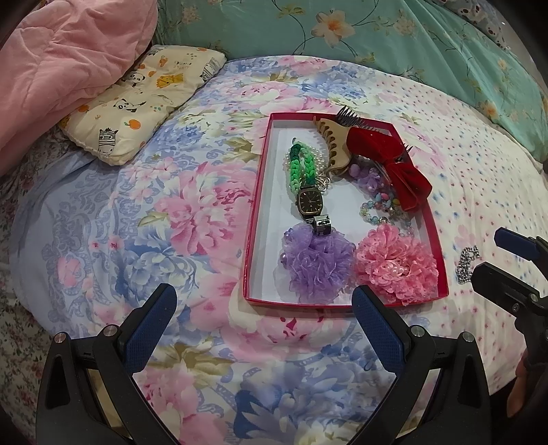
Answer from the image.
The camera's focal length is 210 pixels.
Question: Pixel <109, 163> is how far from pixel <360, 172>?
(a) 7.2 inches
(b) 10.9 inches
(c) 4.8 inches
(d) 16.3 inches
Answer: d

Question: Along the optical axis, what's the offset from pixel <334, 374> to pixel <235, 57>?
(a) 3.7 inches
(b) 6.7 inches
(c) 22.0 inches
(d) 12.2 inches
Answer: d

Question: If I'm looking through this camera, how far away is pixel <369, 72>?
(a) 14.8 inches
(b) 7.8 inches
Answer: a

Question: What's the distance from my viewpoint to pixel <433, 276>?
(a) 5.9 inches
(b) 9.7 inches
(c) 16.0 inches
Answer: a

Question: Of pixel <360, 172> and pixel <109, 163>, which lies nearer to the camera?
(a) pixel <109, 163>
(b) pixel <360, 172>
Answer: b

